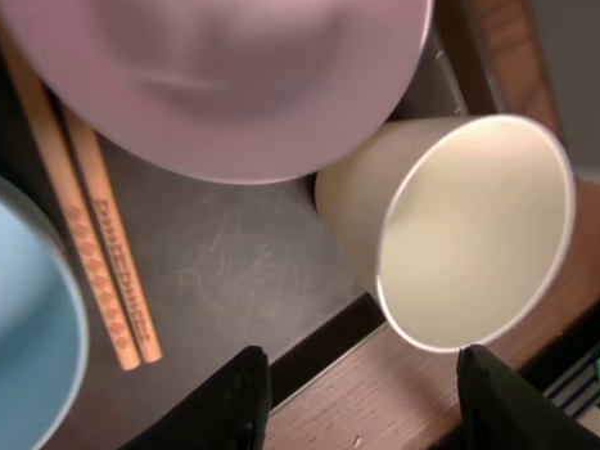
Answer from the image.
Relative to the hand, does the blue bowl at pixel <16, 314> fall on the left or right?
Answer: The blue bowl at pixel <16, 314>? left.
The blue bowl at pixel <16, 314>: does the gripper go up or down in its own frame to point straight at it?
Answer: You'd move down.
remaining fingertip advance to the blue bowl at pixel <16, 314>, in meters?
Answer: 0.048 meters.
